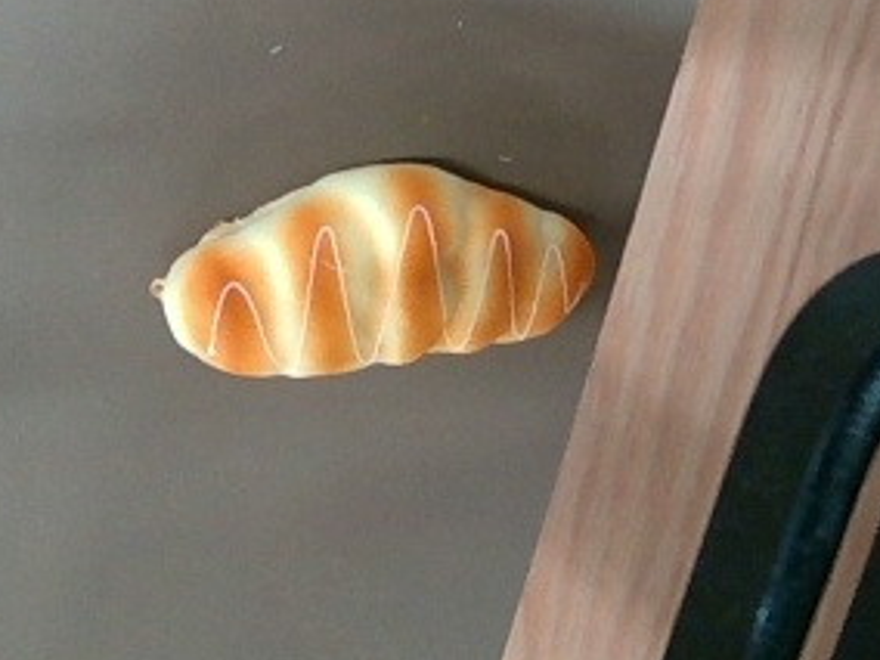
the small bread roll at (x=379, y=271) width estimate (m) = 0.059
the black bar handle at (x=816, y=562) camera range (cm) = 11.8
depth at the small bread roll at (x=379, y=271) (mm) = 346
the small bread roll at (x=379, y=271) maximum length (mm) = 132
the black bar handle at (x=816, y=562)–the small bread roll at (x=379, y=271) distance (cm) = 23.5
